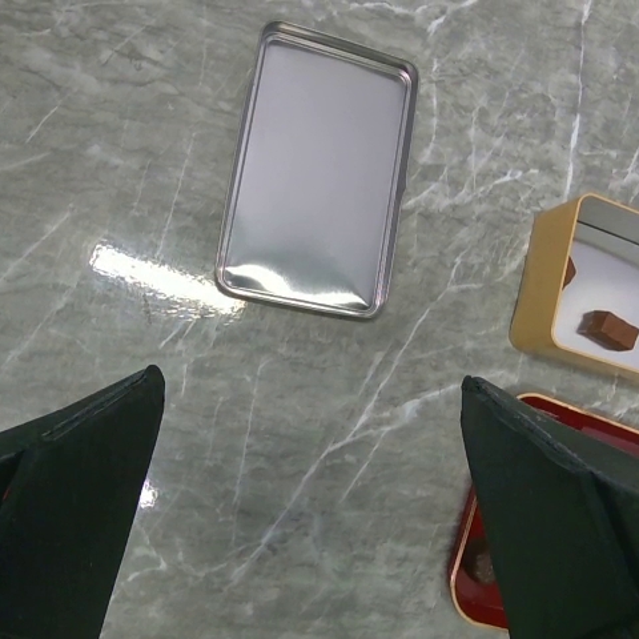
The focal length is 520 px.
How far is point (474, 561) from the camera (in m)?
0.368
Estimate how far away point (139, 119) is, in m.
0.344
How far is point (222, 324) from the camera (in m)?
0.349
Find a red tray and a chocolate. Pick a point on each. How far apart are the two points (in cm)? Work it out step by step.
Red tray: pixel (475, 599), depth: about 37.5 cm
Chocolate: pixel (603, 326), depth: about 40.0 cm
Difference across the image: about 22.4 cm
Depth difference = 40.0 - 37.5 = 2.5 cm
Total distance = sqrt(difference across the image^2 + depth difference^2) = sqrt(22.4^2 + 2.5^2) = 22.5 cm
